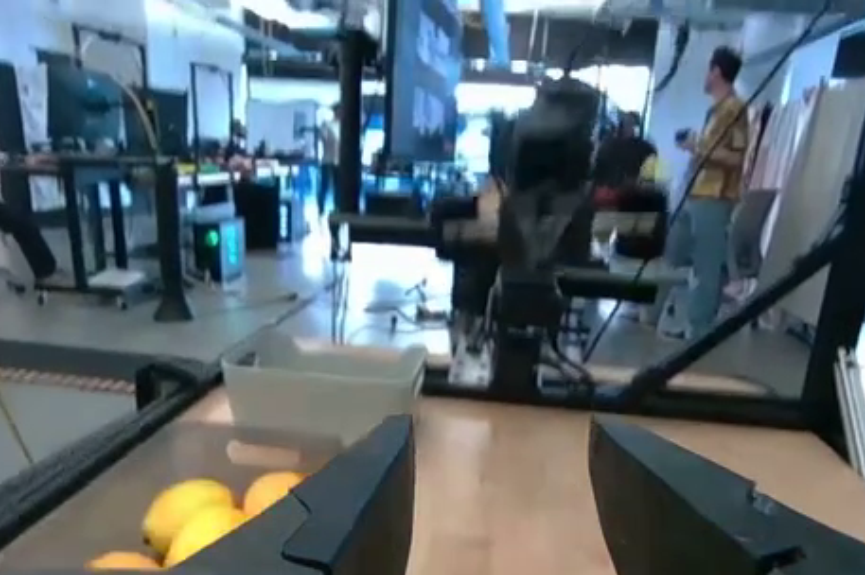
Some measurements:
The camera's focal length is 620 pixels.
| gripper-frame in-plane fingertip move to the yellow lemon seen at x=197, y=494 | Left 18 cm, then down 18 cm. |
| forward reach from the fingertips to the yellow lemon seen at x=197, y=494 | 26 cm. |
